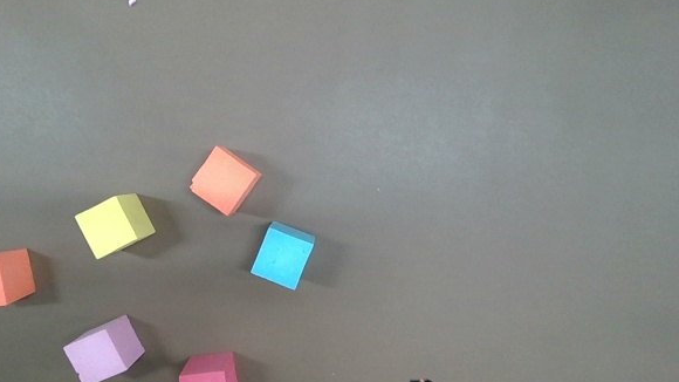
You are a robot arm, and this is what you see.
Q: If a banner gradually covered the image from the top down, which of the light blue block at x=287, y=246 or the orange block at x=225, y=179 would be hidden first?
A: the orange block
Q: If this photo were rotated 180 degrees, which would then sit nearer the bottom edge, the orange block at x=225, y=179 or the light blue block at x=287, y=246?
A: the orange block
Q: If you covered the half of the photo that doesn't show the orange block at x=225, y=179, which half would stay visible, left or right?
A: left
